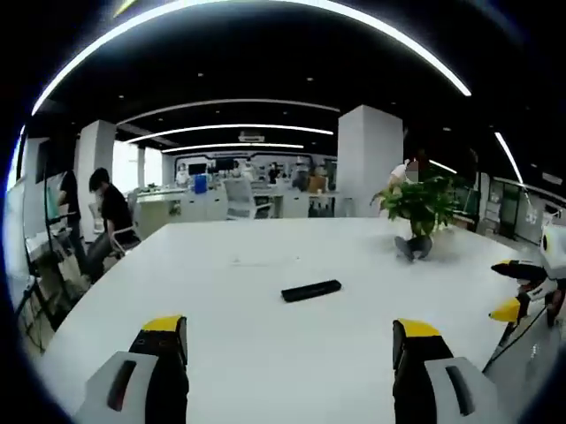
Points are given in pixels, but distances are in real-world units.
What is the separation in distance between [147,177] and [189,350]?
5666mm

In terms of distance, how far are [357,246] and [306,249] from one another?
221 millimetres

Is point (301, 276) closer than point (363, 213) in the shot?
Yes

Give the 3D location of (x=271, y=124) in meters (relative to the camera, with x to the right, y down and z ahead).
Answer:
(-0.520, -2.445, 4.023)

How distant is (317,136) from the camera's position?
5.12 metres

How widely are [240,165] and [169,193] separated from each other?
2.17 meters

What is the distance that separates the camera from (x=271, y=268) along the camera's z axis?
546 mm

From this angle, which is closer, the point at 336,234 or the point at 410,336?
the point at 410,336

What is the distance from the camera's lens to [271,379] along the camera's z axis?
0.20 m

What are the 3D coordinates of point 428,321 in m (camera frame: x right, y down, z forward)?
(0.294, 0.207, 0.286)

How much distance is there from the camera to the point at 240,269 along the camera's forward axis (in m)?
0.52

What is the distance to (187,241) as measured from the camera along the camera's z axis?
2.352 feet

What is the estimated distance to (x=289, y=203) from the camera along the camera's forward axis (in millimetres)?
2658

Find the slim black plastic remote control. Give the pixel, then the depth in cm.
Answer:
(310, 291), 41.8 cm

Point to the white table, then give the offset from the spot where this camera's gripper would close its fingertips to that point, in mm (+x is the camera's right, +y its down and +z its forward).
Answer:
(265,354), offset (-41, 158, 125)

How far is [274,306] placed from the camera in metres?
0.38

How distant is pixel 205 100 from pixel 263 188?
2015 mm

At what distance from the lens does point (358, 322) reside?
0.32m

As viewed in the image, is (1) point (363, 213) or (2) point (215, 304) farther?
(1) point (363, 213)
